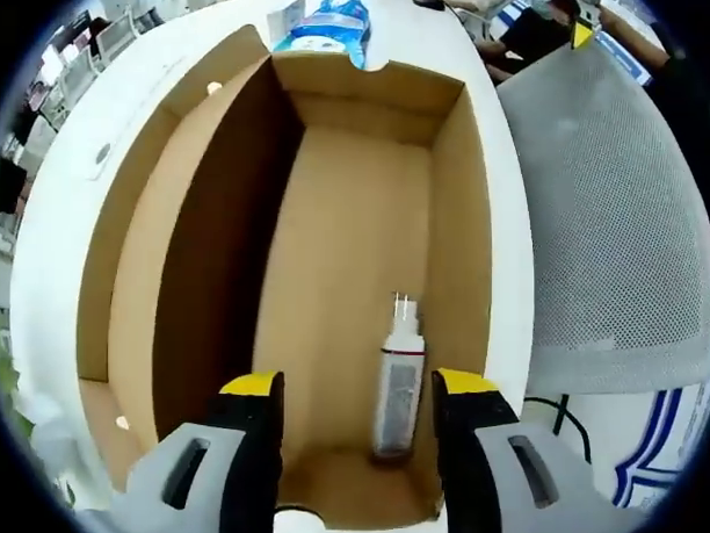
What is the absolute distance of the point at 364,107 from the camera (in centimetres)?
17.7

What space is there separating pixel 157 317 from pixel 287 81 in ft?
0.611

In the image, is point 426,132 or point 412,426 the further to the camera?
point 426,132

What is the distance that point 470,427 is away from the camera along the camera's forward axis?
0.201 ft

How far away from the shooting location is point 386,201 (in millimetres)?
201

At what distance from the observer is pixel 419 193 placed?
20.6 centimetres

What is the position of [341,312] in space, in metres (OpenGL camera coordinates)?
(-0.010, -0.034, -0.180)

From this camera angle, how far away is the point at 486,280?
0.104 meters

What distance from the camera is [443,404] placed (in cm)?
8.0

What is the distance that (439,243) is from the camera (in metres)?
0.172

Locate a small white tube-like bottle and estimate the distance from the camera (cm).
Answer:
(398, 383), 14.7 cm

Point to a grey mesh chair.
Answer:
[607,221]

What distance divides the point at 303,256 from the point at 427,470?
0.572 feet

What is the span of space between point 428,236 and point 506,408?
15.2 cm

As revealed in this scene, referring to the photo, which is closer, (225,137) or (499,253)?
(225,137)

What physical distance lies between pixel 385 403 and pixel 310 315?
0.083 m

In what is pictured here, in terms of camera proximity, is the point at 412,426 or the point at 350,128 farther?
the point at 350,128

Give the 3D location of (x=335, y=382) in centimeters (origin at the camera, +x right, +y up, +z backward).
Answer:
(-1.5, -8.7, -16.9)

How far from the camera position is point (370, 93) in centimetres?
16.1
